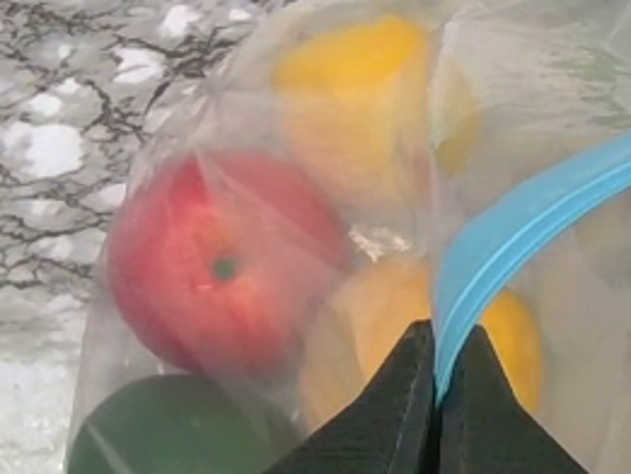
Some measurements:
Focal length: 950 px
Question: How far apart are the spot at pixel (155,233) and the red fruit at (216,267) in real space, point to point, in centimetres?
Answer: 2.1 cm

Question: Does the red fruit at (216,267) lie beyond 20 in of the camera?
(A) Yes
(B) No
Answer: B

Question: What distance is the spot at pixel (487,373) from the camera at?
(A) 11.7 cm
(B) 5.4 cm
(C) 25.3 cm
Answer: A

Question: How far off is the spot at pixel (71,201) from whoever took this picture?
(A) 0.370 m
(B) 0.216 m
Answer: A

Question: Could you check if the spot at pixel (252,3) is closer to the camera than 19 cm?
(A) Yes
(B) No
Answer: B

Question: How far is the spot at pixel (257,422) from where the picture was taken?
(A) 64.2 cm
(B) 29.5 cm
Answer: B

